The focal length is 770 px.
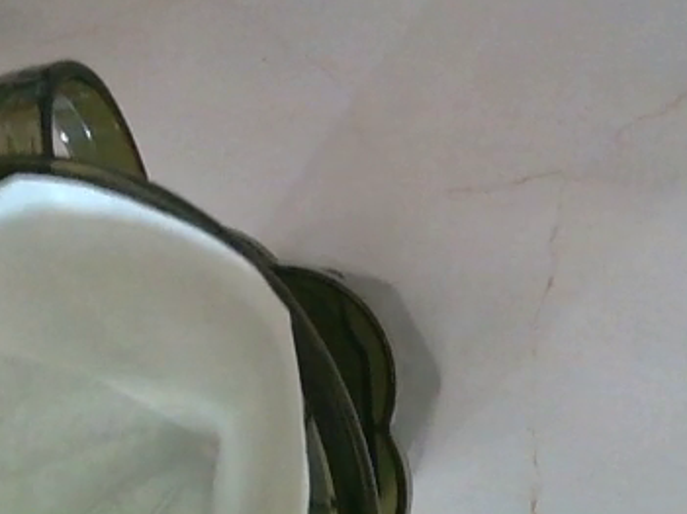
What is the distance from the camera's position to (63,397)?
0.129m

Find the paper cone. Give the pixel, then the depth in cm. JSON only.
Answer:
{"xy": [4, 368], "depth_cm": 12.3}

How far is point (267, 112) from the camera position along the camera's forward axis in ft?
0.914

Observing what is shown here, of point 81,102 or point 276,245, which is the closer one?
point 81,102

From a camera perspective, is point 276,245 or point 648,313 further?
point 276,245

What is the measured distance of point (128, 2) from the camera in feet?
0.958

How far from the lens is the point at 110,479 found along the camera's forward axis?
13.5cm

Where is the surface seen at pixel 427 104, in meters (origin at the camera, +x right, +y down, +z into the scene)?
(0.028, -0.051, 0.267)

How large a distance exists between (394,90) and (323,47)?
0.030m

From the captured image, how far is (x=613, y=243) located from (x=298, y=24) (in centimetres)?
13.0

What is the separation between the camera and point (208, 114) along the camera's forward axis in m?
0.283

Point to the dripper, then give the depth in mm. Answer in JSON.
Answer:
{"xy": [347, 485], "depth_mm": 94}

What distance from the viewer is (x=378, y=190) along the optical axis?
26.9 cm

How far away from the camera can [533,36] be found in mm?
262

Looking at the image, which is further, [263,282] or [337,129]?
[337,129]

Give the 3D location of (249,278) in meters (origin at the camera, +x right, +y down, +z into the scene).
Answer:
(-0.010, 0.002, 0.085)

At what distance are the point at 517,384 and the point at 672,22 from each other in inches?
4.84

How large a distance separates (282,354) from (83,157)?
5.8 cm

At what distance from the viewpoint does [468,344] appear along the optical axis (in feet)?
0.853
